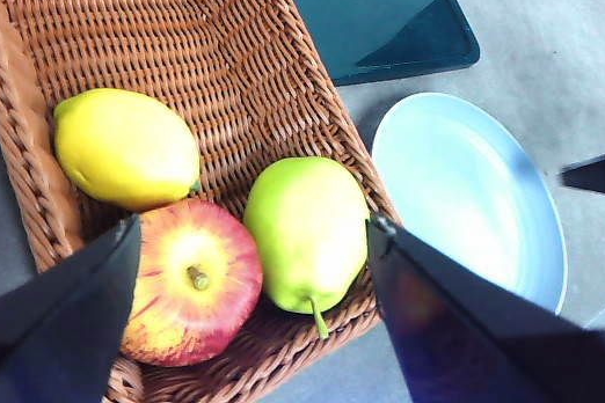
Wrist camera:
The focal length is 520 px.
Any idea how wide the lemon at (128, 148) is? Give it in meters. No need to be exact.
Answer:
Somewhere near 0.07 m.
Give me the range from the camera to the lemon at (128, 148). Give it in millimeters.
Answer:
Depth: 252 mm.
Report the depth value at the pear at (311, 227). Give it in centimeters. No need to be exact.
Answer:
26 cm.
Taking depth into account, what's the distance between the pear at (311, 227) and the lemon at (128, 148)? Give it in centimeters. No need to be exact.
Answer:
I get 10 cm.
